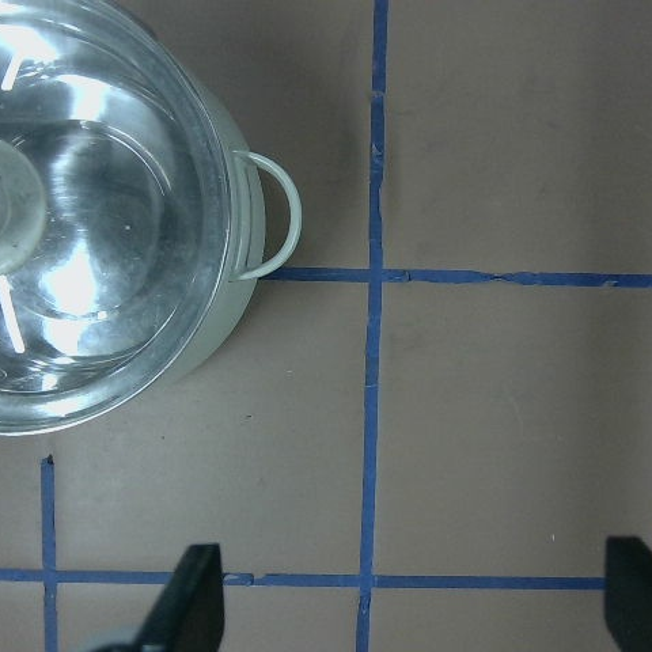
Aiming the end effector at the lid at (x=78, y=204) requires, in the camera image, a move up.
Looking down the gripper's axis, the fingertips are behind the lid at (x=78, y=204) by 0.225 m.
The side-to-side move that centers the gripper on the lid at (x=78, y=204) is 0.182 m left.
